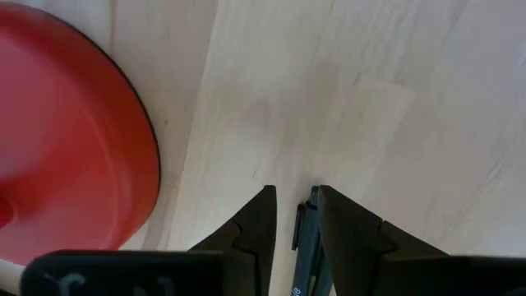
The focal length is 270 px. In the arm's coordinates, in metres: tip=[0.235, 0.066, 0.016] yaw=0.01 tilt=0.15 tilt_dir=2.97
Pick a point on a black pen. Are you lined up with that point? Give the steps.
Black pen: at (303, 239)
Going straight down, the gripper lands at: (294, 168)
Error right in the picture ≈ 0.007 m
Error up in the picture ≈ -0.040 m
Picture right, in the arm's axes = (cos(yaw), sin(yaw)) = (cos(0.01), sin(0.01)) = (1.000, 0.010)
Picture up, in the arm's axes = (-sin(yaw), cos(yaw)) = (-0.010, 1.000)
Move = error right × picture right + error up × picture up = 0.007 × (1.000, 0.010) + (-0.040) × (-0.010, 1.000) = (0.007, -0.040) m
New position = tip + move = (0.235, 0.066) + (0.007, -0.040) = (0.242, 0.026) m
Length of the move = √(0.007² + (-0.040)²) = 0.041 m
Lined up (within 0.02 m)? 0.041 ≥ 0.02, so no
